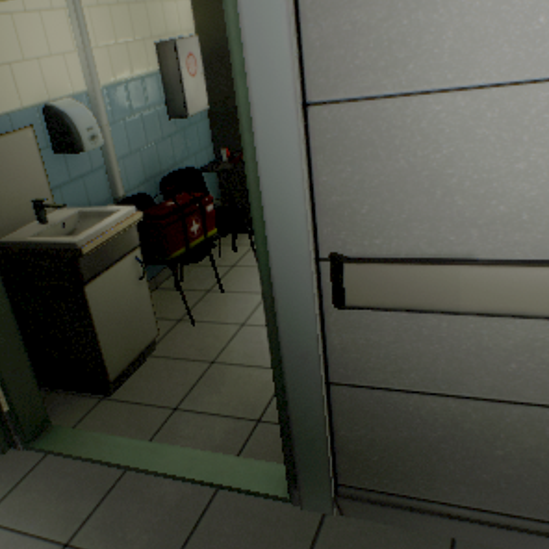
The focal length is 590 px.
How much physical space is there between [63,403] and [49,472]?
622 millimetres

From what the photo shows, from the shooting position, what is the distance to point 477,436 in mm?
2070

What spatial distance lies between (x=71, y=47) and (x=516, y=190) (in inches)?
125

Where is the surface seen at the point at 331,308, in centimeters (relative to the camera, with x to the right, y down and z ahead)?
(19, 13, 206)

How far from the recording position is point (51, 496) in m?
2.66

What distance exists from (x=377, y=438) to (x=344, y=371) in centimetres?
30

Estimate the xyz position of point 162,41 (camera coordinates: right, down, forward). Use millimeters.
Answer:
(-905, -1810, 4770)

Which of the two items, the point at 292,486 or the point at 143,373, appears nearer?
the point at 292,486

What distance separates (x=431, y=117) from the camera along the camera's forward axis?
172 cm

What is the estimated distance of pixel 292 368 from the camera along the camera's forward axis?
2176 millimetres

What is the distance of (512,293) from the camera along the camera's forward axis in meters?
1.79

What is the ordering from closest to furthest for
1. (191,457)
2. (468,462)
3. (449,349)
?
(449,349), (468,462), (191,457)

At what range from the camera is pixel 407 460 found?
7.25ft

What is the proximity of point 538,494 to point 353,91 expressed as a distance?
148 centimetres

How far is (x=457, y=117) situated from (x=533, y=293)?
0.54 m

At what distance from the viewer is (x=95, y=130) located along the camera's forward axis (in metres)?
3.76

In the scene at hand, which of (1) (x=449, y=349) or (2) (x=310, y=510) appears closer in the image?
(1) (x=449, y=349)

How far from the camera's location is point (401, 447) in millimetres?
2195

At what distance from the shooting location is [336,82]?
5.77ft

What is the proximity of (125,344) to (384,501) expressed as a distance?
183cm

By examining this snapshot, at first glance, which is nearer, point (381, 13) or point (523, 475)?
point (381, 13)

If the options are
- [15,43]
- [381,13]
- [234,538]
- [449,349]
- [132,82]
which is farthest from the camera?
[132,82]

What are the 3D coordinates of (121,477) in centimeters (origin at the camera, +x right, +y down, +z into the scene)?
(-74, 99, 274)
